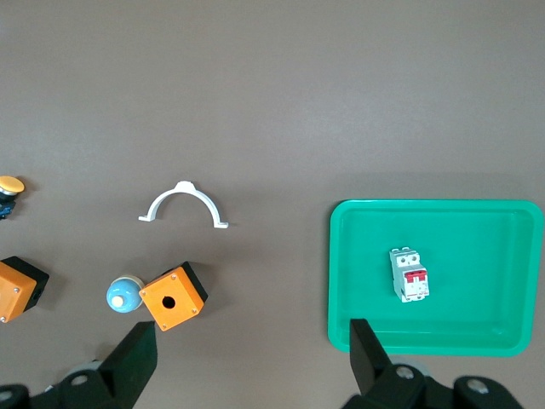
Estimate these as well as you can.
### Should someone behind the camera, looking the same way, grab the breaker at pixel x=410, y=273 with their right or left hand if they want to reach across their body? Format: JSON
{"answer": "left"}

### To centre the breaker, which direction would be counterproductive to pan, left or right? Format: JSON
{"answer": "left"}

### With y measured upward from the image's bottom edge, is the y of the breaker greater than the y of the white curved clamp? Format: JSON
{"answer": "no"}

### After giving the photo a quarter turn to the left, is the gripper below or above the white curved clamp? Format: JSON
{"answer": "above"}

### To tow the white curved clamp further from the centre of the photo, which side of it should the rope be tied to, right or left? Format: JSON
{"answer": "left"}

